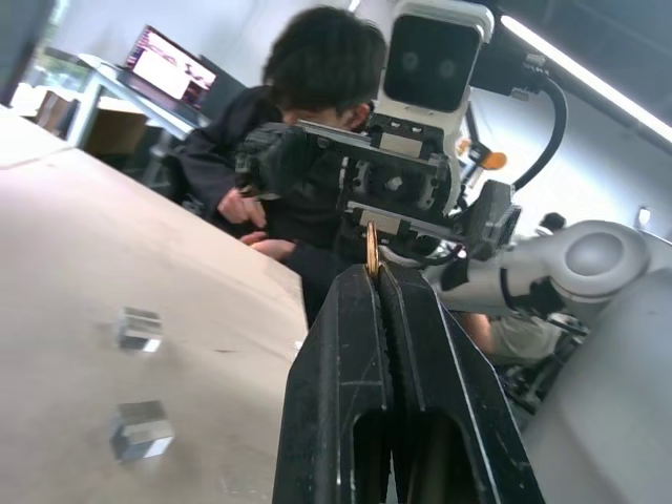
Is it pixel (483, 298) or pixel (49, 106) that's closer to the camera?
Pixel (483, 298)
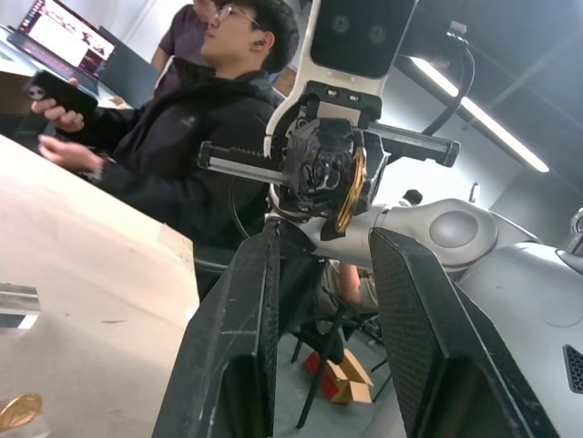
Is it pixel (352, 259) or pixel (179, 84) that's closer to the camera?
Pixel (352, 259)
